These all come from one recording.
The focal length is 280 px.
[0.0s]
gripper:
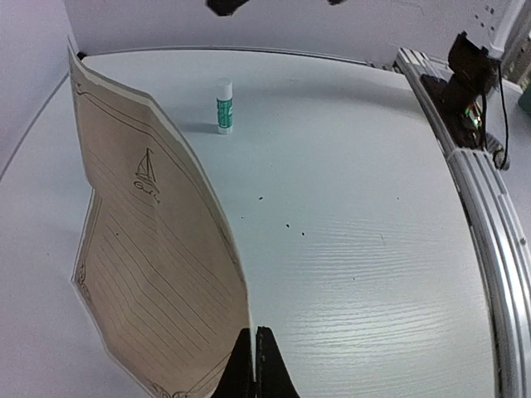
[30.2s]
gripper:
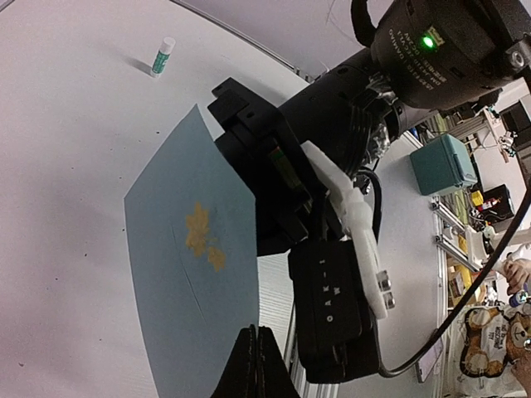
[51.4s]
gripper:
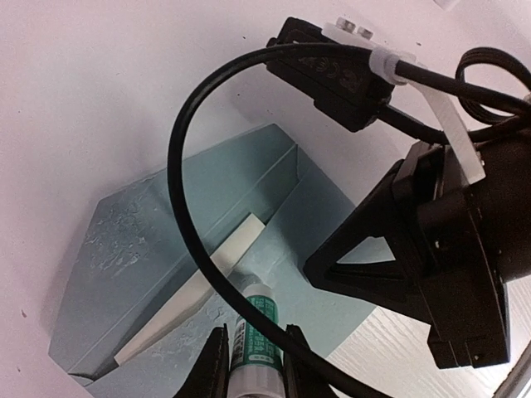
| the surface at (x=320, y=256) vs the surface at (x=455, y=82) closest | the surface at (x=455, y=82) |
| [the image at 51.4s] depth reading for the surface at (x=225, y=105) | 16.8 cm |
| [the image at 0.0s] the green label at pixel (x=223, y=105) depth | 33.8 cm |
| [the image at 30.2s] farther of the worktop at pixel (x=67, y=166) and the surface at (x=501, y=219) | the surface at (x=501, y=219) |
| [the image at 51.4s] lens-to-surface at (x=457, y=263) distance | 6.0 cm |
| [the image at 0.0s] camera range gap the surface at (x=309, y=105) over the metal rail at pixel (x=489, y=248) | 13.0 cm |
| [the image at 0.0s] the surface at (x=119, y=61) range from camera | 48.5 cm |
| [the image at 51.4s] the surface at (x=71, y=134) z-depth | 16.3 cm |
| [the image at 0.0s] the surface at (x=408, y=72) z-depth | 51.4 cm |
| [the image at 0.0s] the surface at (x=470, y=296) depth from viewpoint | 26.4 cm |
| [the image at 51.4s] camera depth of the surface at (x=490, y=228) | 6.4 cm |
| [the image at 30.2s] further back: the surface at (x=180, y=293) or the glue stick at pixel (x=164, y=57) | the glue stick at pixel (x=164, y=57) |
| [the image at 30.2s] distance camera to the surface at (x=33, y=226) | 27.0 cm |
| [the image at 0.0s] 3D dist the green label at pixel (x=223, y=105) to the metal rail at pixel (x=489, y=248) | 40.8 cm |
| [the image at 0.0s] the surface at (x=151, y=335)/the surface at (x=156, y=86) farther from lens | the surface at (x=156, y=86) |
